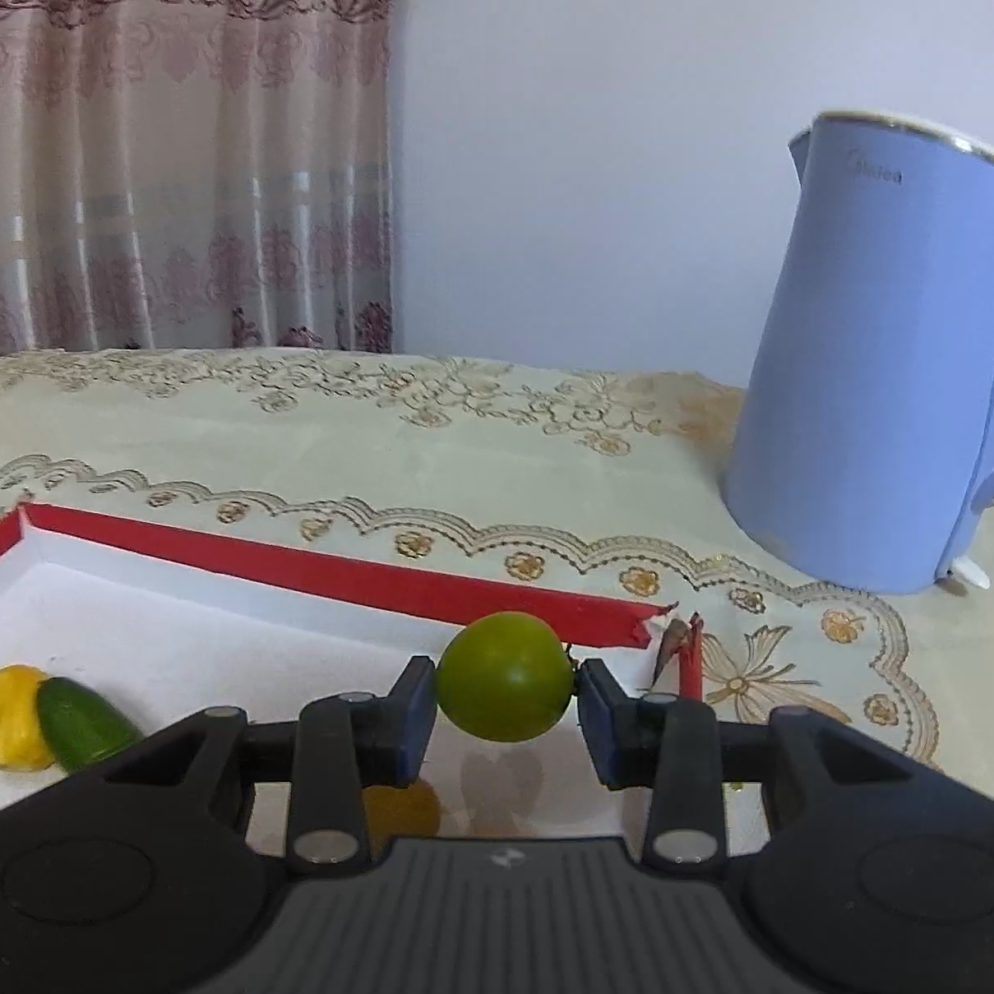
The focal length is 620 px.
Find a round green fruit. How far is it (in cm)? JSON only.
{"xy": [504, 673], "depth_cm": 13.1}
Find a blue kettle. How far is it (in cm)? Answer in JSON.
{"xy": [869, 461], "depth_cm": 25.2}
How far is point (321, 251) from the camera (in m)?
1.119
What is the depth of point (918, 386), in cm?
22.7
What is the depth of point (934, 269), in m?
0.202
